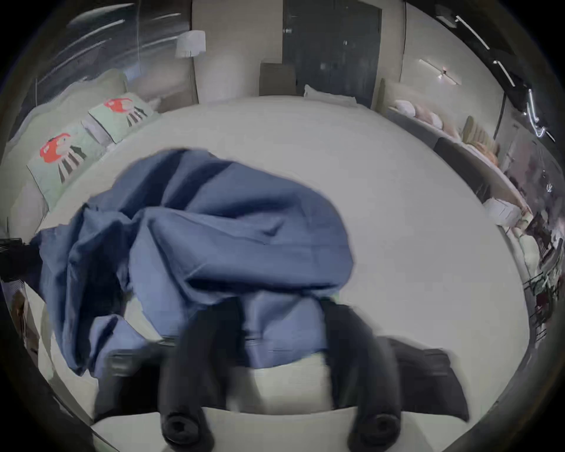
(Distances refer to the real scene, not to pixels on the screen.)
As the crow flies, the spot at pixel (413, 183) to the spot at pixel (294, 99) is 86.0cm.
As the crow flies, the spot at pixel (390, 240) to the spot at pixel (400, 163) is 23.3cm.
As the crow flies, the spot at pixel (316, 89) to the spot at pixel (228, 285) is 285.5cm.
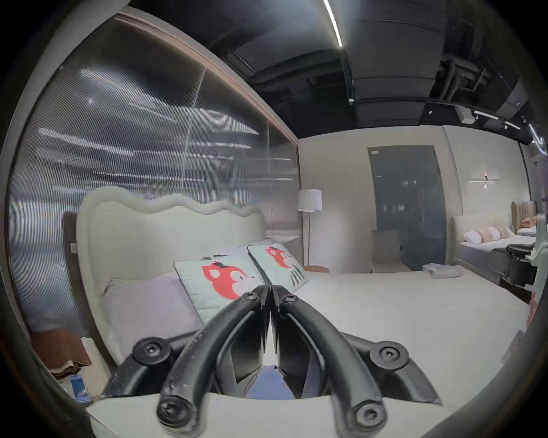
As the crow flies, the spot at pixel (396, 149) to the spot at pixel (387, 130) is 43.1cm.
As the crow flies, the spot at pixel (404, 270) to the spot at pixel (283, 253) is 130.2cm.
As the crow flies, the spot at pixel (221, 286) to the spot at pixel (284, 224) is 172.5cm.
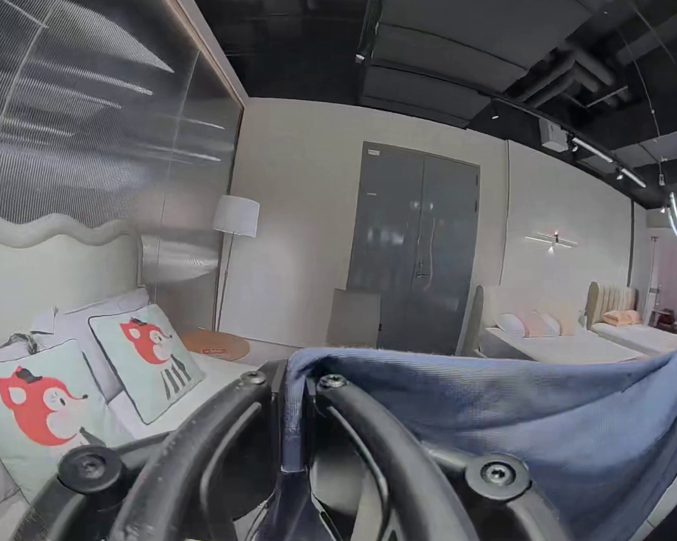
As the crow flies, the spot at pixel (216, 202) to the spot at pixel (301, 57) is 205.1cm.
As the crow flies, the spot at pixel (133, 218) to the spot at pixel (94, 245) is 37.6cm.
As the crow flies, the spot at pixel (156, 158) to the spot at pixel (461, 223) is 297.4cm.
